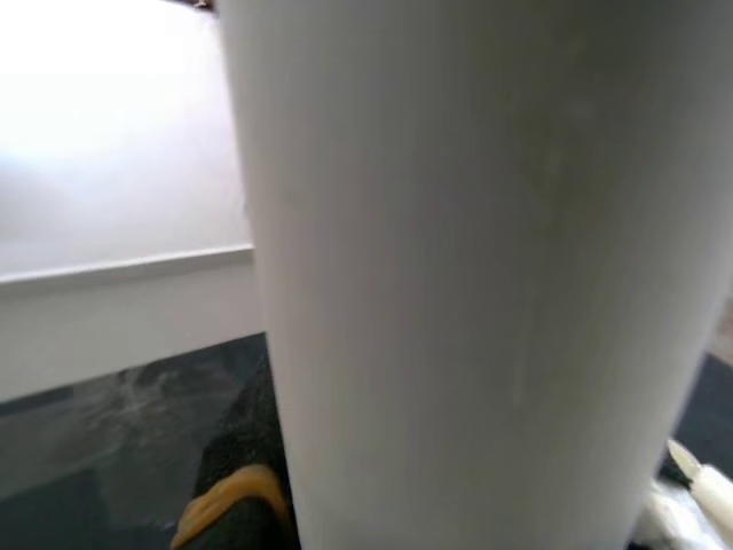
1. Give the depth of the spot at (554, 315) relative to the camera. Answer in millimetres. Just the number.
46
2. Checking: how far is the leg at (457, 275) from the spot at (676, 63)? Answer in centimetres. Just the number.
2.6
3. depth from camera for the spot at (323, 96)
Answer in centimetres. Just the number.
4.7
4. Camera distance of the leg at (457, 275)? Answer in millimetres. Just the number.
47
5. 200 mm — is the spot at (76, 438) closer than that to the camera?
No
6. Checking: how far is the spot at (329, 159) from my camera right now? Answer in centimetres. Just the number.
4.8
